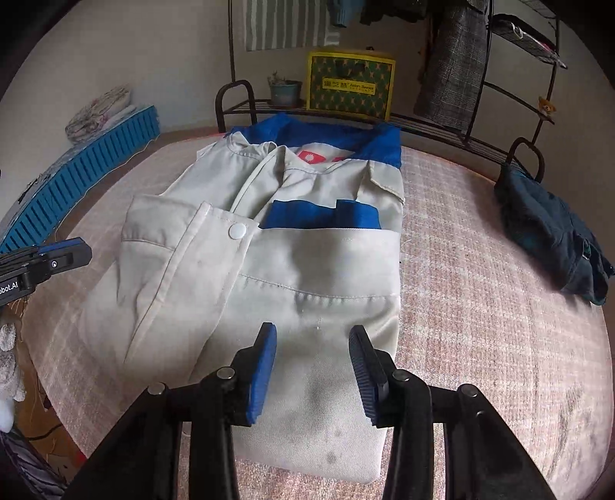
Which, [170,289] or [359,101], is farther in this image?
[359,101]

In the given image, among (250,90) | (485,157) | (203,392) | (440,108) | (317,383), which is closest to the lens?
(203,392)

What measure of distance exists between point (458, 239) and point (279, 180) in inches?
8.95

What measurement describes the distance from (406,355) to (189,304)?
6.60 inches

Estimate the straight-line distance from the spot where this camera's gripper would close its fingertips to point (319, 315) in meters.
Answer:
0.032

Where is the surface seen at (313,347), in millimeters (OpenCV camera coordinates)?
(2, 53, 149)

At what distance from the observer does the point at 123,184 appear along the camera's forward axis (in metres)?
0.400

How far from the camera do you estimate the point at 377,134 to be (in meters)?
0.316

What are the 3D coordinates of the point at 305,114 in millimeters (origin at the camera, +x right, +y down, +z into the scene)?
(-18, -619, 817)

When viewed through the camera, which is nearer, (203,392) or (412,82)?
(203,392)

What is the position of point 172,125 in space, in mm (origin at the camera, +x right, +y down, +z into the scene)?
(-1123, -1151, 1429)

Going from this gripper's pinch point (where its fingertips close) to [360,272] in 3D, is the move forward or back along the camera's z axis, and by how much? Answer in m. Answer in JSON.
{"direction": "forward", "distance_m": 0.035}

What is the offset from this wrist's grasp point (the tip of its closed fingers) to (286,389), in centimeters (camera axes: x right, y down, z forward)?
(-1.6, 3.9, 0.3)

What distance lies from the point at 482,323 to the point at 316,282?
168mm

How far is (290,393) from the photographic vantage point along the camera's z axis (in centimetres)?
13.0

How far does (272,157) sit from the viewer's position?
0.261 meters

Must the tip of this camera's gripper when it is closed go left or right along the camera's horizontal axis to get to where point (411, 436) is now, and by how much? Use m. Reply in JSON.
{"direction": "right", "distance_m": 0.026}

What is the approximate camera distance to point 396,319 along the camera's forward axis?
0.158 m

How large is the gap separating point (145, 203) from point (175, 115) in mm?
1873

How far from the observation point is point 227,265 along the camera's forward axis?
16.5cm

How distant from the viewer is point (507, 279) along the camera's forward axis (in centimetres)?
21.1

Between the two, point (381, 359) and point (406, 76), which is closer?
point (381, 359)

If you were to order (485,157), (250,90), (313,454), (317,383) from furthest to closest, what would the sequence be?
(250,90) → (485,157) → (317,383) → (313,454)

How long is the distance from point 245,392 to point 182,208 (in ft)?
0.535

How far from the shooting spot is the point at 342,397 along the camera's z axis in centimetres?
12.8

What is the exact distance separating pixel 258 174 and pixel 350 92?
731 millimetres

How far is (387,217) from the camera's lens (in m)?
0.240
